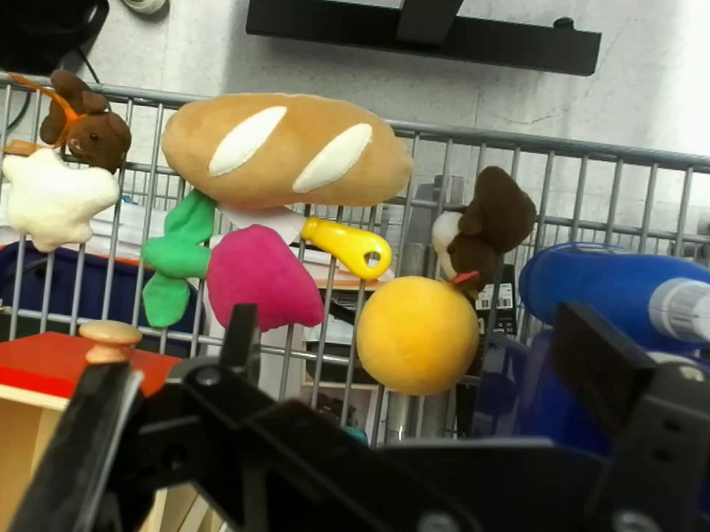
1. please estimate depth for the white plush star at pixel (56, 198)
around 304 mm
2. please estimate depth for the surface at (438, 261)
around 327 mm
3. please estimate depth for the brown plush animal at pixel (494, 222)
around 298 mm
4. please estimate depth for the yellow-orange plush ball at pixel (417, 336)
around 285 mm
5. please estimate depth for the pink plush beet at pixel (262, 276)
around 296 mm
6. please estimate depth for the plush bread loaf at pixel (286, 151)
around 279 mm
